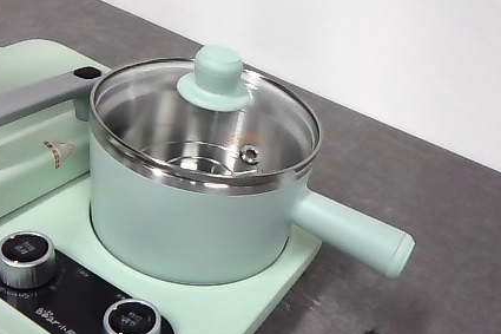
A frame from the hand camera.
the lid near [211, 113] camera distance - 378 millimeters
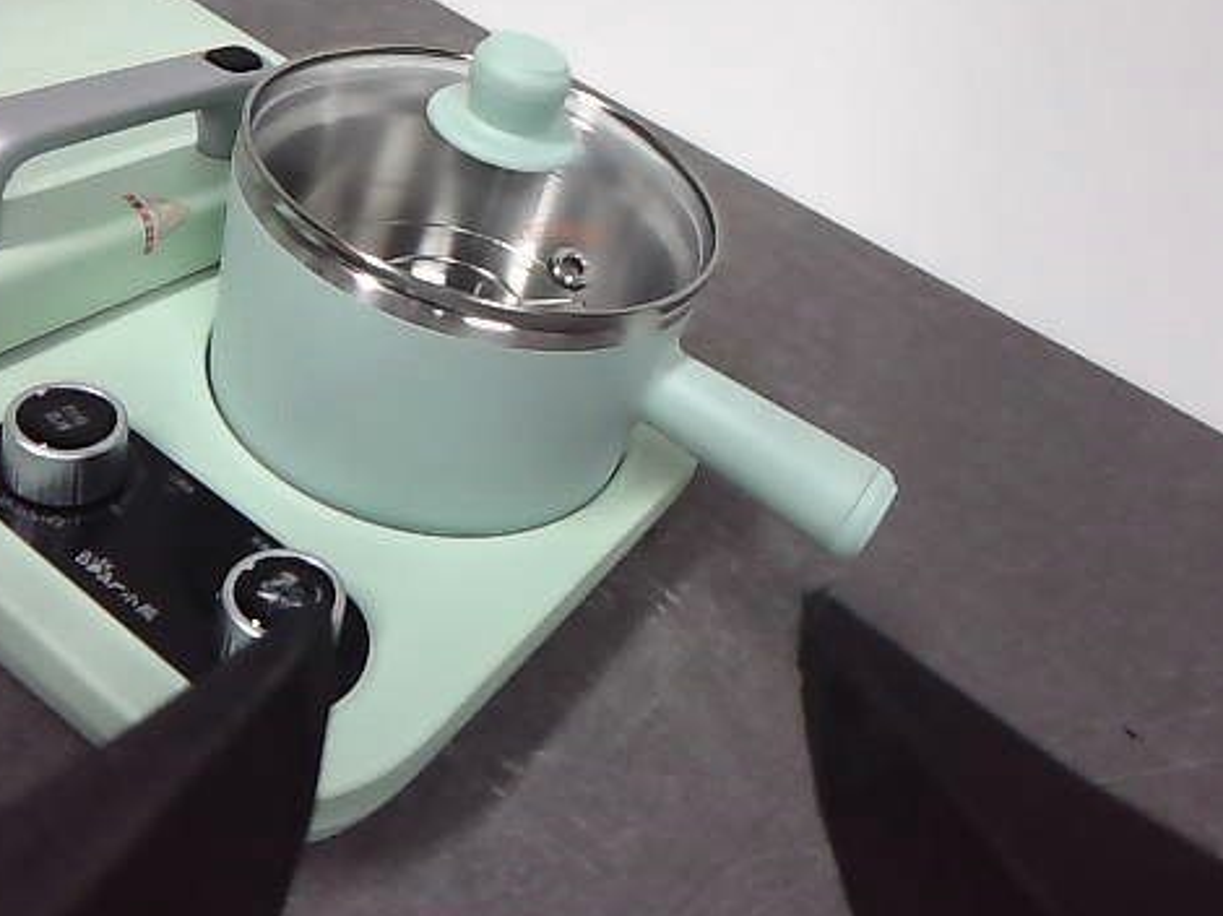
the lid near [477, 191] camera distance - 393 millimeters
